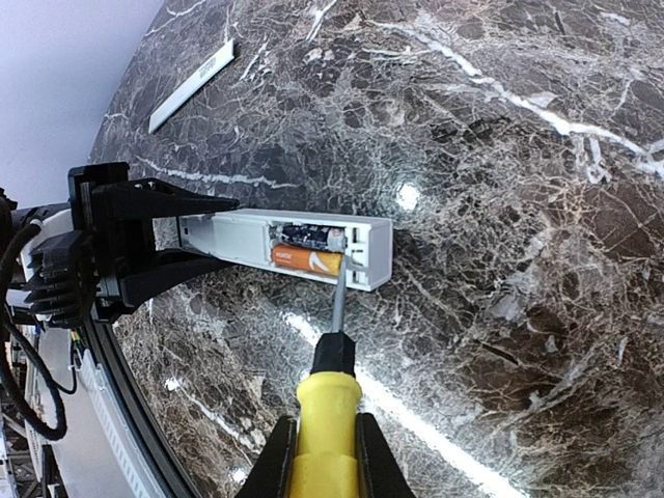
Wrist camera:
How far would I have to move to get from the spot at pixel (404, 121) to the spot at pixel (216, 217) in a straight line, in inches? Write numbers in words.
five inches

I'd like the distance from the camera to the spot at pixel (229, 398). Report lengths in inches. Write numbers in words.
nine inches

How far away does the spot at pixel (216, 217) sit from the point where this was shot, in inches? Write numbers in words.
eight inches

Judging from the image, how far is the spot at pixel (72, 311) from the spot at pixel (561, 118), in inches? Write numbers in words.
nine inches

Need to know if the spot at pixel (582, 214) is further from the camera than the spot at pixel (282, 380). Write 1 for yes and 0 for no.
0

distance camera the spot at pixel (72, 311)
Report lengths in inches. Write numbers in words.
five inches

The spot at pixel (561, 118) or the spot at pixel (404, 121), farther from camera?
the spot at pixel (404, 121)

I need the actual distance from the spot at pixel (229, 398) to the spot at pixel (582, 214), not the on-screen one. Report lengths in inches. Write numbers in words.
nine inches

